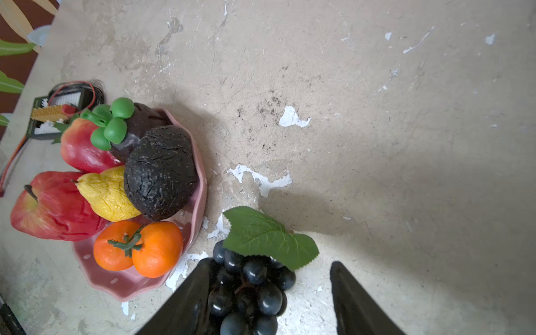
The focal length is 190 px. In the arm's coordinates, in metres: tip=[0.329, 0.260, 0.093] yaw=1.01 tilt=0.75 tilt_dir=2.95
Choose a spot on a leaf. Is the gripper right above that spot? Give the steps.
Leaf: pixel (257, 235)
Spot straight below the gripper: (278, 264)
Offset right in the image ≈ -0.018 m
Offset up in the image ≈ 0.014 m
Image right, in the arm's axes = (cos(yaw), sin(yaw)) = (cos(1.01), sin(1.01)) = (0.532, 0.847)
Image up, in the arm's axes = (-sin(yaw), cos(yaw)) = (-0.847, 0.532)
Move = offset right × image right + offset up × image up = -0.018 × (0.532, 0.847) + 0.014 × (-0.847, 0.532) = (-0.021, -0.008) m
Goal = tip + move = (0.329, 0.260) + (-0.021, -0.008) = (0.308, 0.252) m
Distance to move = √((-0.021)² + (-0.008)²) = 0.022 m
Lined up (within 0.02 m)? 0.022 ≥ 0.02, so no
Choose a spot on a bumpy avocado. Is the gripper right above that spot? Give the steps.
Bumpy avocado: pixel (160, 175)
Spot straight below the gripper: (278, 264)
Offset right in the image ≈ -0.098 m
Offset up in the image ≈ 0.056 m
Image right, in the arm's axes = (cos(yaw), sin(yaw)) = (cos(1.01), sin(1.01)) = (0.532, 0.847)
Image up, in the arm's axes = (-sin(yaw), cos(yaw)) = (-0.847, 0.532)
Move = offset right × image right + offset up × image up = -0.098 × (0.532, 0.847) + 0.056 × (-0.847, 0.532) = (-0.100, -0.053) m
Goal = tip + move = (0.329, 0.260) + (-0.100, -0.053) = (0.229, 0.207) m
Distance to move = √((-0.100)² + (-0.053)²) = 0.113 m
Lined up (within 0.02 m)? 0.113 ≥ 0.02, so no
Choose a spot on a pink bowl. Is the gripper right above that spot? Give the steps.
Pink bowl: pixel (125, 283)
Spot straight below the gripper: (278, 264)
Offset right in the image ≈ -0.185 m
Offset up in the image ≈ -0.042 m
Image right, in the arm's axes = (cos(yaw), sin(yaw)) = (cos(1.01), sin(1.01)) = (0.532, 0.847)
Image up, in the arm's axes = (-sin(yaw), cos(yaw)) = (-0.847, 0.532)
Move = offset right × image right + offset up × image up = -0.185 × (0.532, 0.847) + (-0.042) × (-0.847, 0.532) = (-0.063, -0.179) m
Goal = tip + move = (0.329, 0.260) + (-0.063, -0.179) = (0.266, 0.081) m
Distance to move = √((-0.063)² + (-0.179)²) = 0.190 m
Lined up (within 0.02 m)? 0.190 ≥ 0.02, so no
